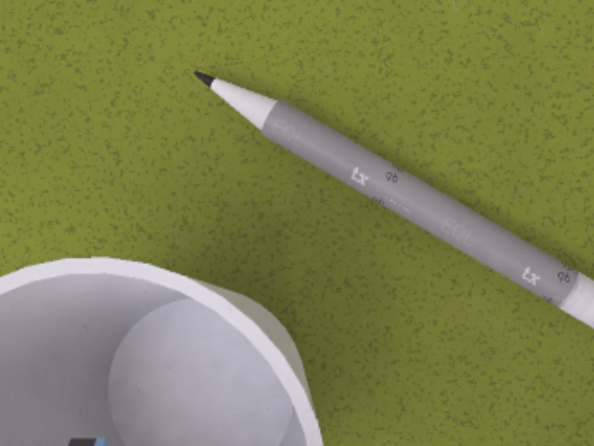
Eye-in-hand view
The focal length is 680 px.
1. Can you tell how far the cup located at (162,426) is from the camera (inches)?
8
2. Quick one: depth of the marker located at (422,204) (inches)?
8
3. Distance of the spot at (145,14) from the lens (inches)?
8
4. Compute the depth of the spot at (443,329) in camera coordinates. [inches]
8
5. I want to know how far the spot at (200,314) is from the camera. [inches]
8
